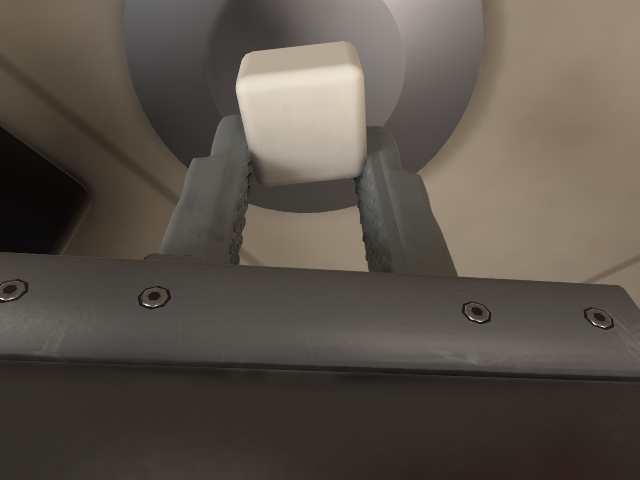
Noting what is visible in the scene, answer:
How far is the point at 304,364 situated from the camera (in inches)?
2.57

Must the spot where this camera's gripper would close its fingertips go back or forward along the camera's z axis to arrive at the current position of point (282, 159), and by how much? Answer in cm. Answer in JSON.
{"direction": "back", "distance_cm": 2.4}

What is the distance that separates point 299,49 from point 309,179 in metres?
0.04

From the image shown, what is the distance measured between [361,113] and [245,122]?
0.106 feet

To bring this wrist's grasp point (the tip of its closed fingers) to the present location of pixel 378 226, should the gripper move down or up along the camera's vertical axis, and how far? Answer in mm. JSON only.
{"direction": "down", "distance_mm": 28}

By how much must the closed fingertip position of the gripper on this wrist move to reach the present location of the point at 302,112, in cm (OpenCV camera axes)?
(0.0, -0.3, -3.3)

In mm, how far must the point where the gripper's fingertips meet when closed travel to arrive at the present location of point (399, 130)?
114

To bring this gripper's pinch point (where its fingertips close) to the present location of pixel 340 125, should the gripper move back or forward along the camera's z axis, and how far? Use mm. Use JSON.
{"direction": "back", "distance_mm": 30}

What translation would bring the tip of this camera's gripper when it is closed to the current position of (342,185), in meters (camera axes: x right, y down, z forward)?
(0.019, -0.001, 0.122)

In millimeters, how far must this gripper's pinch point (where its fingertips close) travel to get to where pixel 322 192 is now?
125

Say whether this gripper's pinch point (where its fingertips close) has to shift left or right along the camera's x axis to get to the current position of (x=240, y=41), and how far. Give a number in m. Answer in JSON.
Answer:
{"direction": "left", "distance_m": 0.033}

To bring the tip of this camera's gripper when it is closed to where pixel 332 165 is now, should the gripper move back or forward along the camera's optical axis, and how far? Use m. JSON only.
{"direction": "back", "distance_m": 0.022}

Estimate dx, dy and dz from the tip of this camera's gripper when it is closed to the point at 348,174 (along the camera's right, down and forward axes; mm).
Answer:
(14, 12, -19)

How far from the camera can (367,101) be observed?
24.6 cm

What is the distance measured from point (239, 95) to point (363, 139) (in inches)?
1.45

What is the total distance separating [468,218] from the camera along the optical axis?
321mm

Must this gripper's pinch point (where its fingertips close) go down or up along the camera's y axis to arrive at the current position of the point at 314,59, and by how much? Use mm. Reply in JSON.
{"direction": "up", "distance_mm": 18}

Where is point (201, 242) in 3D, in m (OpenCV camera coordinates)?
(-0.025, 0.001, 0.100)

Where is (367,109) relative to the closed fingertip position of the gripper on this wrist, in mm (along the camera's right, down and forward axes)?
(30, -38, 88)

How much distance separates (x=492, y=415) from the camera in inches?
2.37
